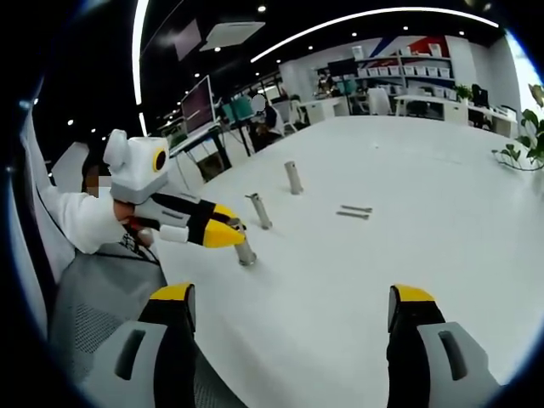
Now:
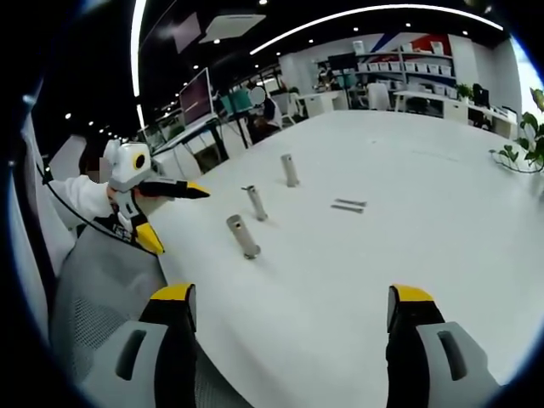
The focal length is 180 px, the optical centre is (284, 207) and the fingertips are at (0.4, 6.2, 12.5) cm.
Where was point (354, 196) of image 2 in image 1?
[359, 203]
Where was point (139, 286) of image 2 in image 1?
[142, 295]
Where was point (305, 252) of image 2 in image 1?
[310, 259]
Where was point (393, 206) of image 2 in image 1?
[397, 211]
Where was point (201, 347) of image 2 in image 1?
[200, 349]
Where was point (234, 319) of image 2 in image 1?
[236, 326]
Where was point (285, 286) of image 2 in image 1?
[289, 294]
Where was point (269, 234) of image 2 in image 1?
[273, 241]
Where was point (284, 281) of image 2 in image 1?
[288, 289]
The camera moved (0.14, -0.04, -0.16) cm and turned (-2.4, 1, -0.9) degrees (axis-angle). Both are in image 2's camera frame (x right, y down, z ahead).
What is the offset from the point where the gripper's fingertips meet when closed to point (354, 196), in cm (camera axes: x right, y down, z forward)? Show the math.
In image 1: (359, 203)
Lens distortion: small
Without the rotation = (359, 203) rotated by (2.4, -1, 0.9) degrees = (356, 197)
Shift in x = 356 - 354 = 2 px, too small to triangulate
Depth: about 28.9 cm
Right of the camera: about 12.0 cm
Down from the camera: about -1.8 cm
From the fingertips = (right, down, depth) - fingertips = (12.0, -1.8, 28.9) - (0.4, 6.2, 12.5) = (11.6, -8.0, 16.4) cm
If I closed now, would that point be between the fingertips? no
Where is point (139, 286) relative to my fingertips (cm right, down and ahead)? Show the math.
In image 1: (142, 295)
Lens distortion: too large to triangulate
Depth: about 19.9 cm
Right of the camera: about -23.5 cm
Down from the camera: about 12.9 cm
From the fingertips = (right, down, depth) - fingertips = (-23.5, 12.9, 19.9) - (0.4, 6.2, 12.5) = (-23.9, 6.7, 7.4) cm
If I closed now, would that point be between the fingertips? no
